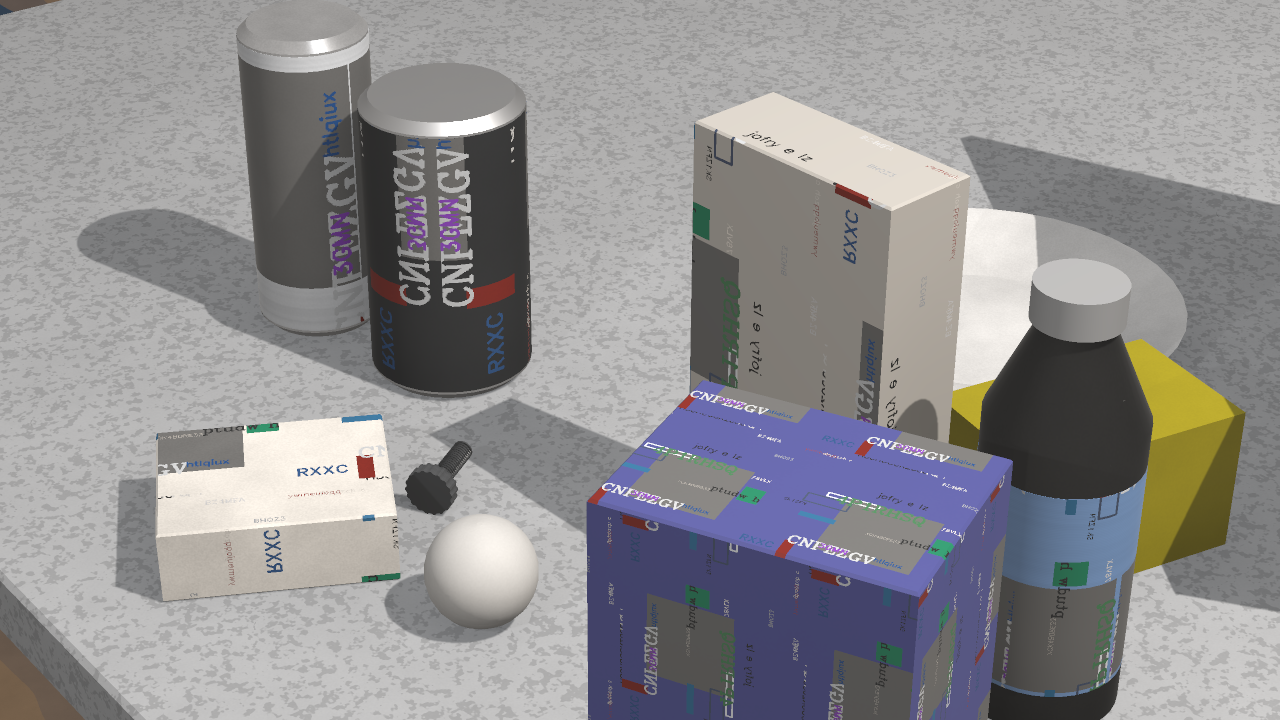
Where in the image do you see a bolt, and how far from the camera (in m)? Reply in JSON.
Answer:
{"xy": [437, 481], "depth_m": 0.875}

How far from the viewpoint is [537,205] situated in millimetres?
1109

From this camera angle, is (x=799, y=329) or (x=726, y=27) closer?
(x=799, y=329)

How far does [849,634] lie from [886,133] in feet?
2.09

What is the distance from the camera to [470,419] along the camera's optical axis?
943 mm

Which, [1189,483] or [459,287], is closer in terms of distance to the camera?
[1189,483]

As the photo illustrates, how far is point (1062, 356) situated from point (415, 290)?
30.4 centimetres

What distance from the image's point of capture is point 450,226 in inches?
35.97

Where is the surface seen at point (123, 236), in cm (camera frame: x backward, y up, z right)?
(-108.0, 5.7, -23.6)

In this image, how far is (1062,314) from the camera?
0.71 m

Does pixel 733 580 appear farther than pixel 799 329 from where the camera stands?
No

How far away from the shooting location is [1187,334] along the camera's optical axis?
100.5 centimetres

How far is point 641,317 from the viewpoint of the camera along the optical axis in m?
1.02

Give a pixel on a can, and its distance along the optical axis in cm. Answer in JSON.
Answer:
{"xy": [306, 162], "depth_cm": 95.5}

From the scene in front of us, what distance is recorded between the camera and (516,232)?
3.062 ft

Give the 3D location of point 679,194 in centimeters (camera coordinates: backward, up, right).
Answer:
(-112.0, 7.9, 1.9)

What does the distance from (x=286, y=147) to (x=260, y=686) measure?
0.25 metres

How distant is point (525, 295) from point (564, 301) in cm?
7.4

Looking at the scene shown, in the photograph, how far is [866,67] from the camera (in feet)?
4.11
